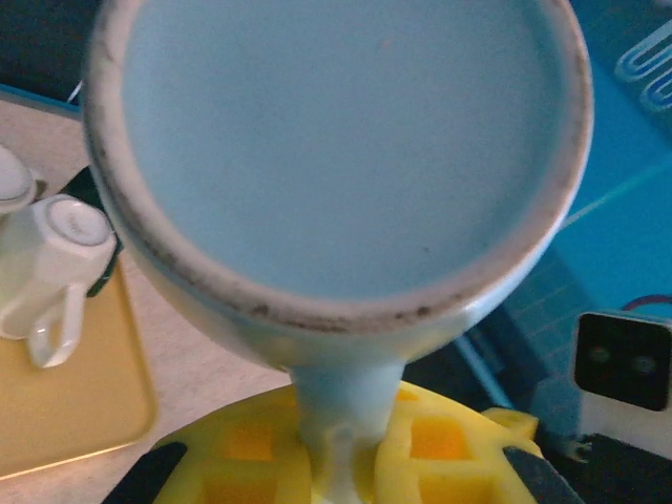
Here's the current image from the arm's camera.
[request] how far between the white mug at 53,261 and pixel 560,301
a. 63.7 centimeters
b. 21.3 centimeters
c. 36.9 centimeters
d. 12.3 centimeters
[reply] a
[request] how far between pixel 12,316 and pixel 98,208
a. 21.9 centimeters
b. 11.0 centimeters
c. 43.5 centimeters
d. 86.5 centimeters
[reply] b
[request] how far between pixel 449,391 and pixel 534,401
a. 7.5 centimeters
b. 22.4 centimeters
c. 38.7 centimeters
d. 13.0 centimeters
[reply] d
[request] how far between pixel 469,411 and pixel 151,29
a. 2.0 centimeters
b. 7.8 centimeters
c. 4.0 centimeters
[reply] b
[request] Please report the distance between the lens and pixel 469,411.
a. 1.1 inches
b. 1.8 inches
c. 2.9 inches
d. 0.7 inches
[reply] c
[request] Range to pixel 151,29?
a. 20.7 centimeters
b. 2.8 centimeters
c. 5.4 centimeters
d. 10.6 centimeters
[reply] c
